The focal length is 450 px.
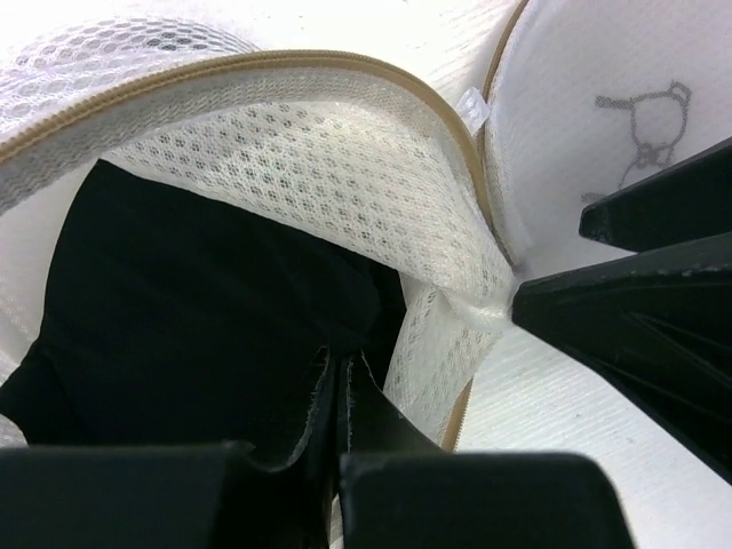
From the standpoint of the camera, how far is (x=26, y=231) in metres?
0.179

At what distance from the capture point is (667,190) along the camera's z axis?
137 mm

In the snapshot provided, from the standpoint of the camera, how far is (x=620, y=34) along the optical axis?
0.173 m

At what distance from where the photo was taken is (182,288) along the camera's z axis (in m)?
0.185

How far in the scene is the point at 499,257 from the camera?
132 millimetres

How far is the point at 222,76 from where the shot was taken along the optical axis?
9.8cm

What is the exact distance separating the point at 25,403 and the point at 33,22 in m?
0.145

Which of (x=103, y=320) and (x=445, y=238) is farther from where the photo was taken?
(x=103, y=320)

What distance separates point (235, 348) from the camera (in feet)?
0.626

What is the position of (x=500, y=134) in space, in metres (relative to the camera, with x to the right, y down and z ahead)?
(0.051, -0.058, 0.179)

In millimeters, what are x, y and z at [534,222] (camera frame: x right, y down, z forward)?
(69, -24, 190)

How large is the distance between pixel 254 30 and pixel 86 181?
8.7 cm

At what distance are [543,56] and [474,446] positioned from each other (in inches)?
6.91

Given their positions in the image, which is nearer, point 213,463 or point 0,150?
point 213,463

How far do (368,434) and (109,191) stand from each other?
153 millimetres

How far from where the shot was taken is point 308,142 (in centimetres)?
11.9

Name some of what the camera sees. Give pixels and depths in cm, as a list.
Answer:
- black bra (206, 297): 18.6 cm
- laundry bag (343, 172): 12.3 cm

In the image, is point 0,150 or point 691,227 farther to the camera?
point 691,227
